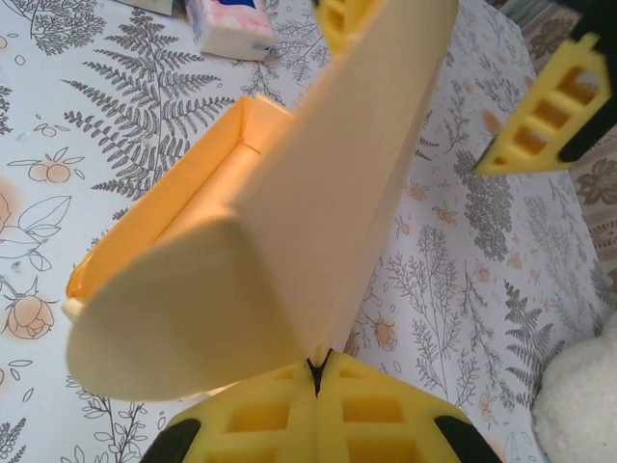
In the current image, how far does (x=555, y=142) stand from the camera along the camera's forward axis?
0.120 m

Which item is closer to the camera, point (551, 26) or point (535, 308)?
point (535, 308)

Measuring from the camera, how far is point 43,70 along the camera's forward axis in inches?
8.10

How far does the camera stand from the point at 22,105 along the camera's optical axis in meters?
0.194

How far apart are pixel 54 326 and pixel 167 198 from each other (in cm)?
7.8

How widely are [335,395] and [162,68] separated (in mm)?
245

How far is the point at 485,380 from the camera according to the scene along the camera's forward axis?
0.288 meters

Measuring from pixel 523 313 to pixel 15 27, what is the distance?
1.399 ft

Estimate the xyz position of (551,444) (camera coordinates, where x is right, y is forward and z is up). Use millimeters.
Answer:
(173, 268, -153)

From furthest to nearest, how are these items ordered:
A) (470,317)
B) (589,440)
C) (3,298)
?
1. (470,317)
2. (589,440)
3. (3,298)

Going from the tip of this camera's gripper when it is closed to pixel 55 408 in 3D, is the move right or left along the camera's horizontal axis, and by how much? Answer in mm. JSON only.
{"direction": "left", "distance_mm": 109}

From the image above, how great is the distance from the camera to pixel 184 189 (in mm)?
212

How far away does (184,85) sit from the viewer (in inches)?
9.79

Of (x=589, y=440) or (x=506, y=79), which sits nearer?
(x=589, y=440)

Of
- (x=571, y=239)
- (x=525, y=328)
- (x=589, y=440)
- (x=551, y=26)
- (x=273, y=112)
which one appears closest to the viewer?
(x=273, y=112)

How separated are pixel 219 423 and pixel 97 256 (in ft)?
0.413

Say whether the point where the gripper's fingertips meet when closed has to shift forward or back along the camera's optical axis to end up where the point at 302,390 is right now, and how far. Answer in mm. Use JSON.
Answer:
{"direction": "back", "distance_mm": 21}

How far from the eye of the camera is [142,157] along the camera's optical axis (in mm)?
216

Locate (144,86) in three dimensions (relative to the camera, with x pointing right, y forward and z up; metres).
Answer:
(-0.104, 0.233, 0.090)

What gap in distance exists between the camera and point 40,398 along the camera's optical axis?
155mm

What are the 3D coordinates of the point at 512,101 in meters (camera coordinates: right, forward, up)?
(0.271, 0.503, 0.175)

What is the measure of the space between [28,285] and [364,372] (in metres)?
0.164

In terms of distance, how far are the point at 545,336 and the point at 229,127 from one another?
13.15 inches

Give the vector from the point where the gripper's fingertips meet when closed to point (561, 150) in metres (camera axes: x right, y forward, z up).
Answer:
(0.081, 0.029, 0.062)

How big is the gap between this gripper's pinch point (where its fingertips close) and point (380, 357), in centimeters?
16.7

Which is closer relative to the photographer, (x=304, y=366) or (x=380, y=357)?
(x=304, y=366)

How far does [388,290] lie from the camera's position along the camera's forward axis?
0.272 m
